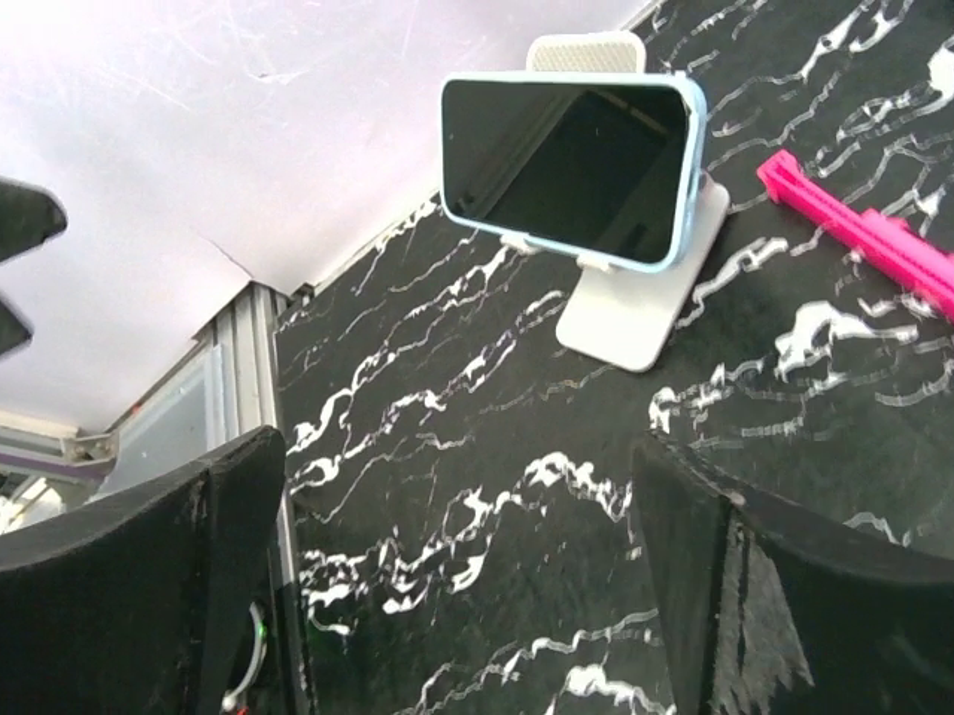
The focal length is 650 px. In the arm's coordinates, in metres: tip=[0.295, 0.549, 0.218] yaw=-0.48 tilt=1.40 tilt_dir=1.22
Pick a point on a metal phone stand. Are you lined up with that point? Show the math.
Metal phone stand: at (625, 304)
Going straight down, the gripper lands at: (720, 561)
Error right in the image ≈ -0.024 m
Error up in the image ≈ 0.139 m
Image right, in the arm's axes = (cos(yaw), sin(yaw)) = (cos(-0.48), sin(-0.48)) = (0.887, -0.462)
Image up, in the arm's axes = (-sin(yaw), cos(yaw)) = (0.462, 0.887)
Move = error right × image right + error up × image up = -0.024 × (0.887, -0.462) + 0.139 × (0.462, 0.887) = (0.043, 0.134) m
Target = tip + move = (0.295, 0.549) + (0.043, 0.134) = (0.338, 0.683) m
Distance to move = √(0.043² + 0.134²) = 0.141 m
Lined up (within 0.02 m)? 0.141 ≥ 0.02, so no
